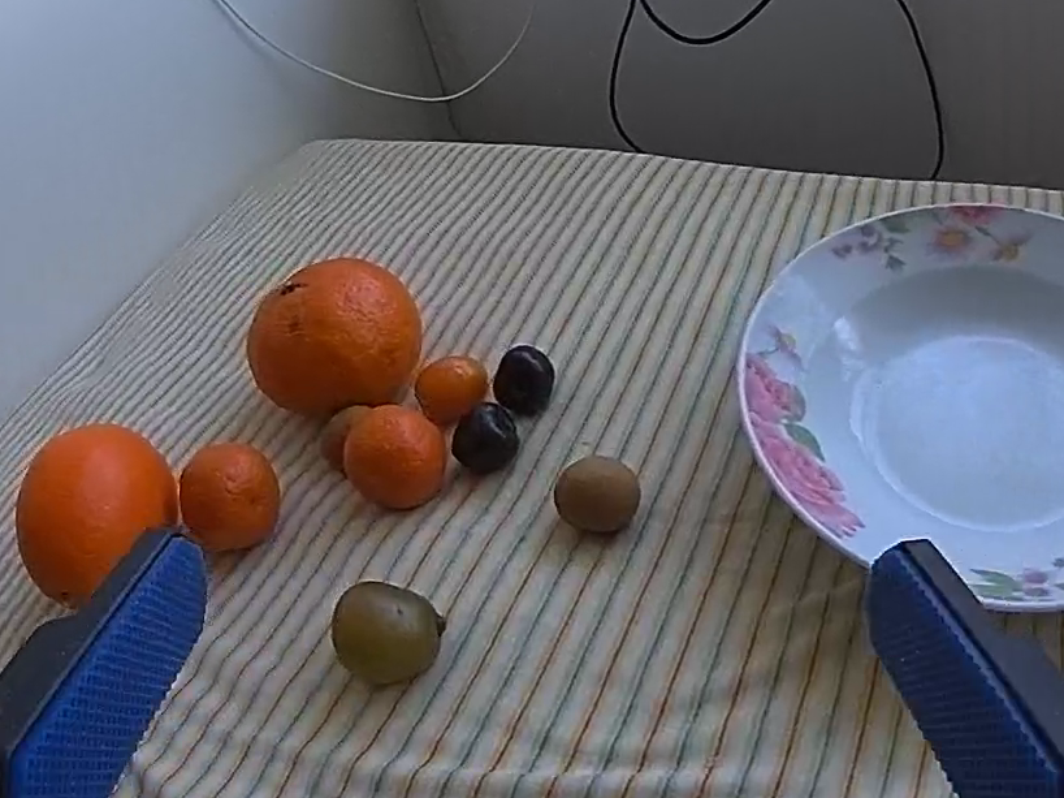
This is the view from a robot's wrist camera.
To put the fruit group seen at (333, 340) dead centre, is aiming the camera a bit more to the right the correct fix?
a) no
b) yes
a
To bring the fruit group to the middle of the view, should the viewport pan left or right?
a) left
b) right
a
